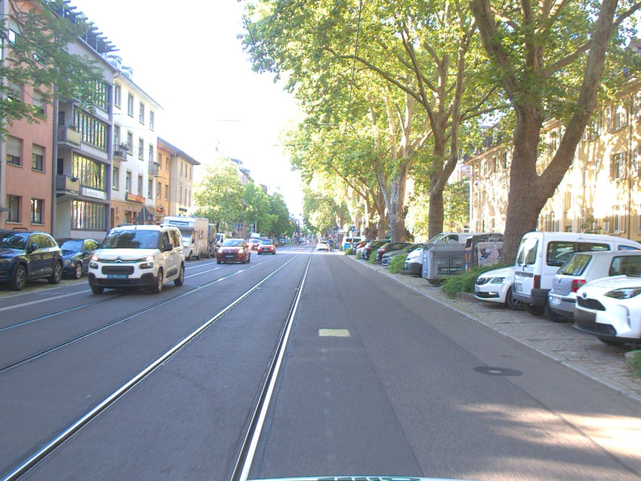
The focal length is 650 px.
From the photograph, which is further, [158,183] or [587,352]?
[158,183]

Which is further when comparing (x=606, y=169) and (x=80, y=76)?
(x=606, y=169)

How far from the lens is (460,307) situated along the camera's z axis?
15.7 m

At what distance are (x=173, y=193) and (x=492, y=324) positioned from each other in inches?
2385

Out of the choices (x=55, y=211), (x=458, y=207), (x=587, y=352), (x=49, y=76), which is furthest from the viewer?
(x=458, y=207)

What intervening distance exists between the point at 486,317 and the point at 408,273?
16.7m

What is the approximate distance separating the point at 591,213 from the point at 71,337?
38.8 meters

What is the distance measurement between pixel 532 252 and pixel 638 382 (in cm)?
652

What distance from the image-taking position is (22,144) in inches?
1366

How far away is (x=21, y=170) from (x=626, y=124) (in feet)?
110

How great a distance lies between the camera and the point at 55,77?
62.1 feet

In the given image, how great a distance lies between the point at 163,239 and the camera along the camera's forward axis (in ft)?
64.1

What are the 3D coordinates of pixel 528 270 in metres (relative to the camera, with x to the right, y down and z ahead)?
(4.42, 0.61, 13.67)

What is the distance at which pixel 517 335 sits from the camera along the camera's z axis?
11.2 metres

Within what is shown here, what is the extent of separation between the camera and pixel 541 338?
10791 mm

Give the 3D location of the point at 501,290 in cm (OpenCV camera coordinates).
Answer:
(430, 112, 1531)

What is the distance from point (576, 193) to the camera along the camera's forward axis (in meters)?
43.4

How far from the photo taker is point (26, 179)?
35.1m

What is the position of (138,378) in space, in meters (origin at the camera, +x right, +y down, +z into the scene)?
(-2.01, 1.45, 7.20)

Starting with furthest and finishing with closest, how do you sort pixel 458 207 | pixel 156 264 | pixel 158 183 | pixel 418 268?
pixel 458 207
pixel 158 183
pixel 418 268
pixel 156 264

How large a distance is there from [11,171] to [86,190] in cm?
1051

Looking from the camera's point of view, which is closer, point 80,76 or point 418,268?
point 80,76

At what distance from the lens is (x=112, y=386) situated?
6.61 metres
